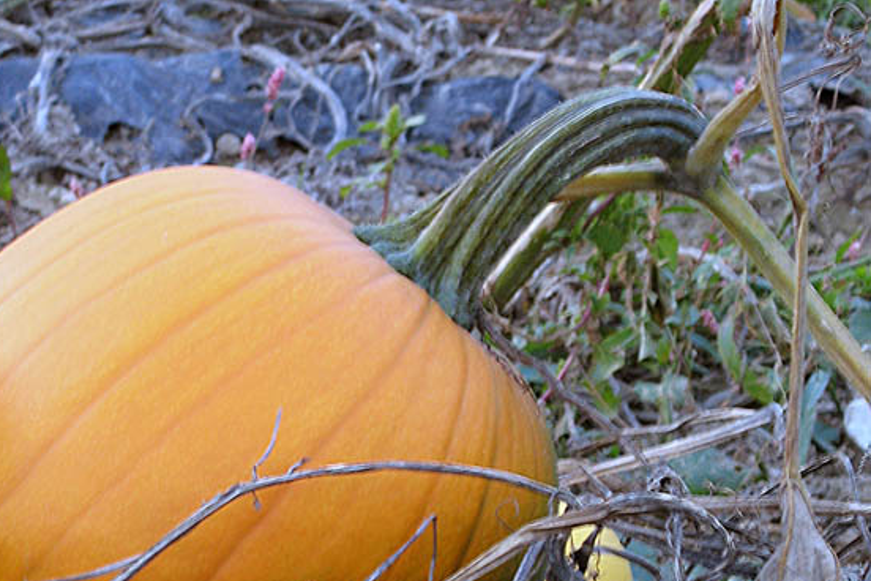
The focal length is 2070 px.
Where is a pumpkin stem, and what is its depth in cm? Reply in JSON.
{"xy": [530, 187], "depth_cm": 96.7}
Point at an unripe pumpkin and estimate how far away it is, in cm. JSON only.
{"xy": [185, 420], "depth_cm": 88.8}
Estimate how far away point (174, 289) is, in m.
0.93
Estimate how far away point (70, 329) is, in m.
0.92
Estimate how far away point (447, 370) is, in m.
0.94
